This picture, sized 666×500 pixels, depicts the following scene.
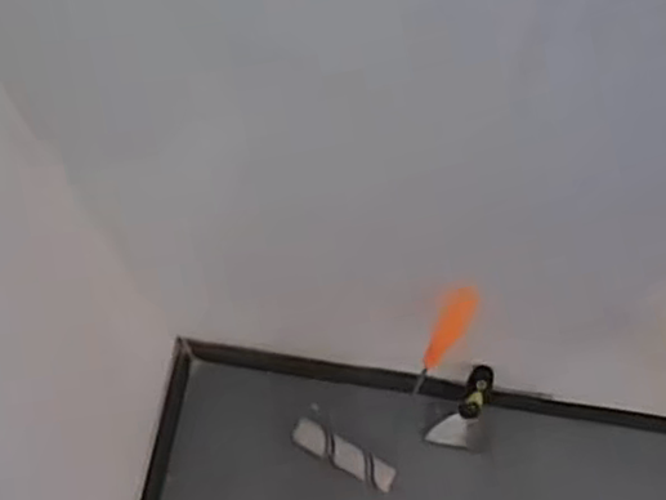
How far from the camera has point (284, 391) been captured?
4.088 feet

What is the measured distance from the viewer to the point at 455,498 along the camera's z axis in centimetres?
120.6

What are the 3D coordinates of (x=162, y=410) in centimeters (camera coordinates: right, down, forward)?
(-23.7, 22.4, 120.3)

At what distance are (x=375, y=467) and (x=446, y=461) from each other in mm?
101

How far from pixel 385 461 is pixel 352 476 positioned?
5.3 centimetres

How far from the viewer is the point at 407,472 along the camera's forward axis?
1.23 metres

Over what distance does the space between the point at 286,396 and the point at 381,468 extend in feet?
0.56

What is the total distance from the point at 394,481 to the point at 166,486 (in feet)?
1.06

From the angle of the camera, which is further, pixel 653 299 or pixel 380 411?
pixel 380 411

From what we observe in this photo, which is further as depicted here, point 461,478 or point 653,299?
point 461,478

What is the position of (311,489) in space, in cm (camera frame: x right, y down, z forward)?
(-3.1, 34.3, 123.7)

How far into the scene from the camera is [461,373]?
44.98 inches

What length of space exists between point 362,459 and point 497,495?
19.5cm

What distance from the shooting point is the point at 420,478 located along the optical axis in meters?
1.22

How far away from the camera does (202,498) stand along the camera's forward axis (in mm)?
1222

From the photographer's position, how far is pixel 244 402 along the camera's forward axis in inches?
48.84

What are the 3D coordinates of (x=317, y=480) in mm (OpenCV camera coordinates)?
(-22, 331, 1238)

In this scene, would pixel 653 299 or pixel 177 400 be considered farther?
pixel 177 400

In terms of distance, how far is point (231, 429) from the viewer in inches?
48.74

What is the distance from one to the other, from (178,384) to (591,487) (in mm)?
584

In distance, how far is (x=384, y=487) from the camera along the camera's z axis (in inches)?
48.38
